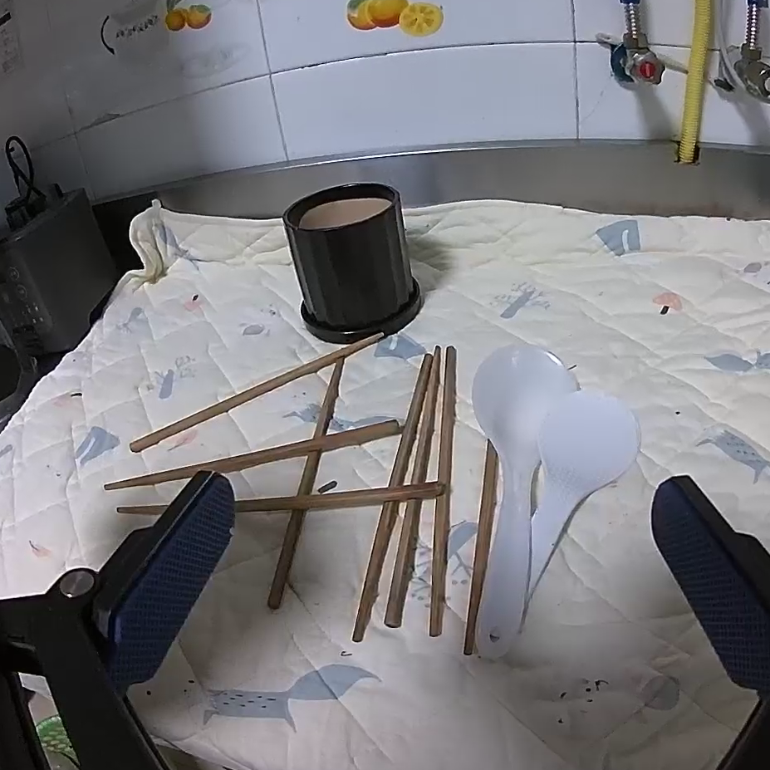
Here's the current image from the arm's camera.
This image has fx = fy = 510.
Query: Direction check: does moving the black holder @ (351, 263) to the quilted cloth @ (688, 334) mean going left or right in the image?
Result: Right.
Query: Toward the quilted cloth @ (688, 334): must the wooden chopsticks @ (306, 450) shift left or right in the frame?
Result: Right.
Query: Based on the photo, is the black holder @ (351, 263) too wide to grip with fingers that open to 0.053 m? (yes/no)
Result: Yes.
